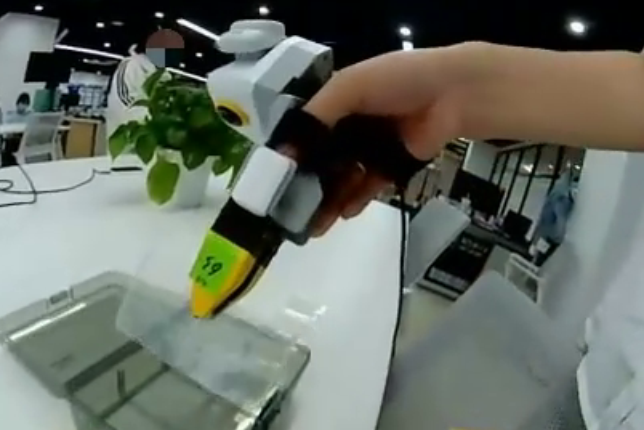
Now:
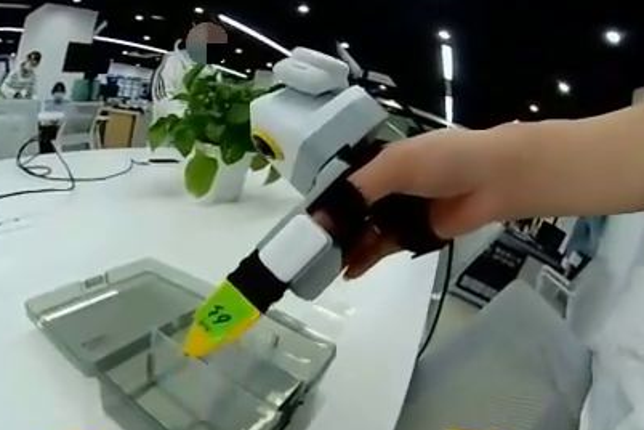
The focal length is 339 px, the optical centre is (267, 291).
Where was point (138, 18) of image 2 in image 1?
[99, 25]
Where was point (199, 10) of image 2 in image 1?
[160, 15]
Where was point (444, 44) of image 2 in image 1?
[405, 40]
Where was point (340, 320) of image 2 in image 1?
[310, 321]
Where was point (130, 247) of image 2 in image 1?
[94, 259]
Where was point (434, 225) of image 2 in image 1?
moved
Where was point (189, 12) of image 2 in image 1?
[150, 17]
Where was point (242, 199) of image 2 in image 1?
[205, 204]
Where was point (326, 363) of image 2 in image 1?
[300, 368]
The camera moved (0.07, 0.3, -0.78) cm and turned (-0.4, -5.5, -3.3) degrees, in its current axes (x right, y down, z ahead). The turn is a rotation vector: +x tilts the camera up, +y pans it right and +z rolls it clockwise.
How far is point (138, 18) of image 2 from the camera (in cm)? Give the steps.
In image 1: (99, 25)
Lens distortion: too large to triangulate
Depth by eye ≈ 372.5 cm
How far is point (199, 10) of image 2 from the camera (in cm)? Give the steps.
In image 1: (160, 15)
Lens distortion: too large to triangulate
Depth by eye ≈ 368.6 cm
